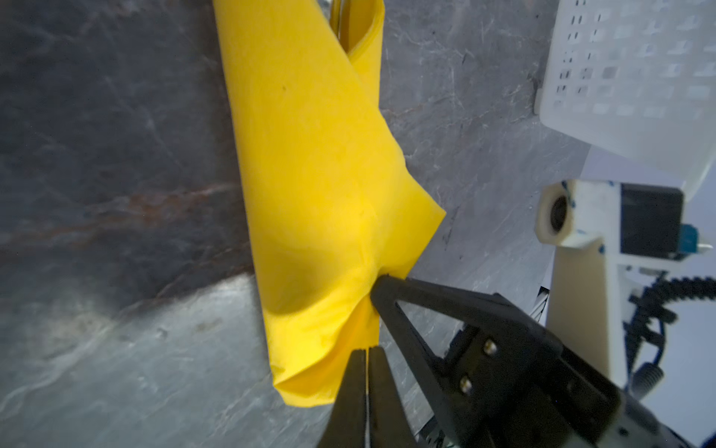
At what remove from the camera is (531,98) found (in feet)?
0.699

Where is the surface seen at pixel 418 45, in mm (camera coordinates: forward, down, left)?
(124, -81, -28)

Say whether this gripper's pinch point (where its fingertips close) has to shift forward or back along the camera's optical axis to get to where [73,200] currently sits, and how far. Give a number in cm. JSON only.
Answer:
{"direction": "back", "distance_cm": 2.5}

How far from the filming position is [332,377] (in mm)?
136

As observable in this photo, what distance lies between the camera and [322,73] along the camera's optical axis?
0.082 metres

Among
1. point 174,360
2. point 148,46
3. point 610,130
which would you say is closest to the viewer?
point 148,46

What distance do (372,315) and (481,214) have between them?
137mm

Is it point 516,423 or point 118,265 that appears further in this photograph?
point 516,423

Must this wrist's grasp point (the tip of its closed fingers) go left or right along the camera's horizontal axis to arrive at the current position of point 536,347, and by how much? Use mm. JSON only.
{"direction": "right", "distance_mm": 75}

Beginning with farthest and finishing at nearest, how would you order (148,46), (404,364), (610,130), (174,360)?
1. (404,364)
2. (610,130)
3. (174,360)
4. (148,46)

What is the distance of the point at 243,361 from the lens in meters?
0.118

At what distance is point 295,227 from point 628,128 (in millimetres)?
222

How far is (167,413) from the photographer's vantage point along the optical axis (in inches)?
4.07

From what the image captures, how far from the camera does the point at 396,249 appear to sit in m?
0.141

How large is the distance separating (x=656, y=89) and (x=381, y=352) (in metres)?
0.215

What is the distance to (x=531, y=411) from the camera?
0.107 metres

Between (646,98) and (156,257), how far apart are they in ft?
0.879

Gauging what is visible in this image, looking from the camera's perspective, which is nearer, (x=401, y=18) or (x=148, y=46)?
(x=148, y=46)

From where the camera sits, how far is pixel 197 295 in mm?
96

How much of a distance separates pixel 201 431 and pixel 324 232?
0.106 meters

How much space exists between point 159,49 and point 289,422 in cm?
17.9

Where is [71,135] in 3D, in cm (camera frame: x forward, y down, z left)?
(6.5, -2.1, 7.6)

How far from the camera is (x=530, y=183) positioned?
0.272 m

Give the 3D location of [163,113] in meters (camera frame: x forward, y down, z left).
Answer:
(0.074, -0.030, 0.059)

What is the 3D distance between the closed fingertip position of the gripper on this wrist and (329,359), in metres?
0.047

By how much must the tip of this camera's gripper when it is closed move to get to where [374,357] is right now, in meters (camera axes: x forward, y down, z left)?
(-0.009, -0.008, -0.005)
